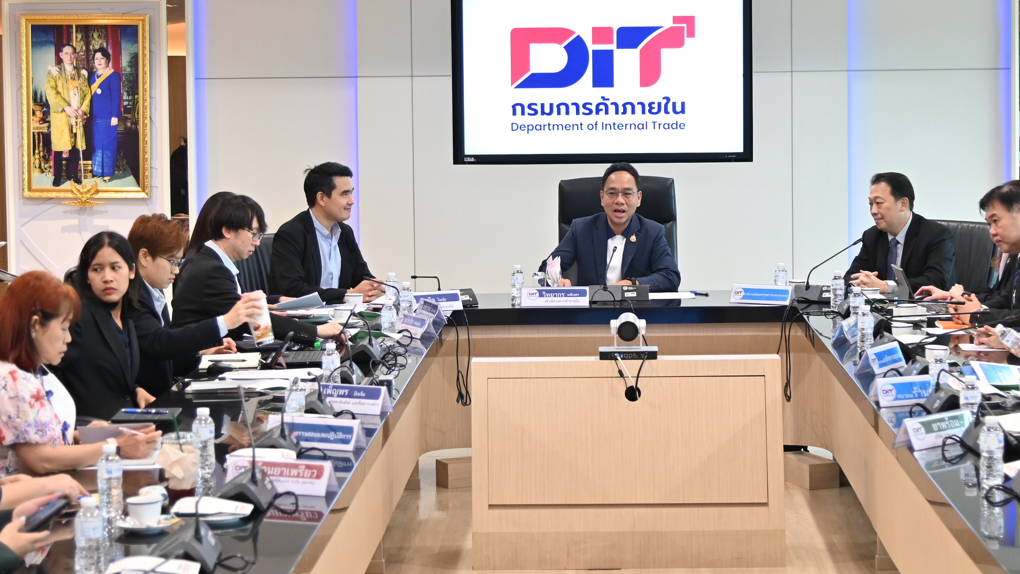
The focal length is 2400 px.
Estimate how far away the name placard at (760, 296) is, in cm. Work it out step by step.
Opposite edges: (731, 294), (791, 296)
Actual size ~ 25.6 cm
Size in the image = sqrt((791 - 731)**2 + (296 - 294)**2) = 60 px
Depth = focal length * actual size / size in the image = 2400 * 25.6 / 60 = 1024.0 cm
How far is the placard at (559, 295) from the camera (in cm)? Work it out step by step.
Opposite edges: (520, 297), (589, 296)
Actual size ~ 29.0 cm
Size in the image = sqrt((589 - 520)**2 + (297 - 296)**2) = 69 px
Depth = focal length * actual size / size in the image = 2400 * 29.0 / 69 = 1008.7 cm
